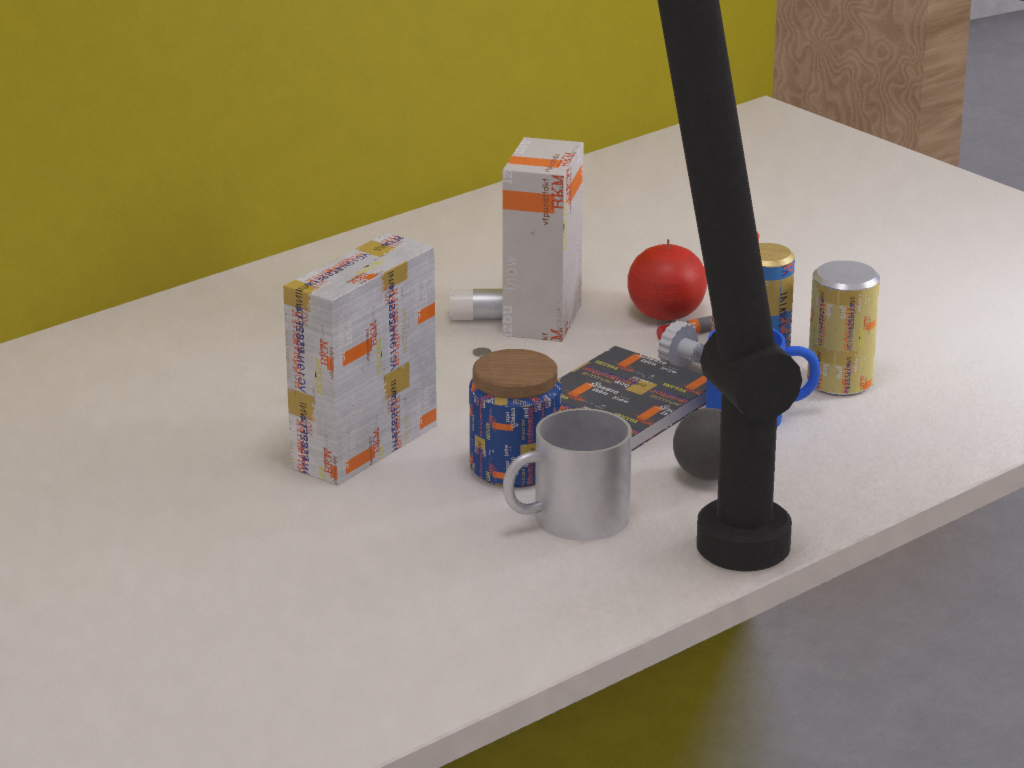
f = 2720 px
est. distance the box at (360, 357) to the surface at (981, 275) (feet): 3
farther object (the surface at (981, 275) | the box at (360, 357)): surface at (981, 275)
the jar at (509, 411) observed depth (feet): 8
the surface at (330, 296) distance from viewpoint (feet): 8
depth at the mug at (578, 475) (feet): 8
